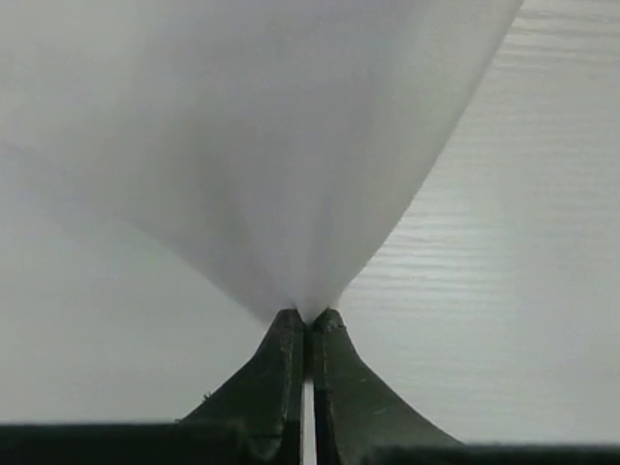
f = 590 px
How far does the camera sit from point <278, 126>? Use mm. 183mm
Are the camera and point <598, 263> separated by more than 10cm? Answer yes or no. Yes
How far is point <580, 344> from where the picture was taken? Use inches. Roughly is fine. 8in
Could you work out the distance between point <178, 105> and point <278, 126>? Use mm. 32mm
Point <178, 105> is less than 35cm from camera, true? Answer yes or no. Yes
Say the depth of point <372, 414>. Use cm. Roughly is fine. 8cm
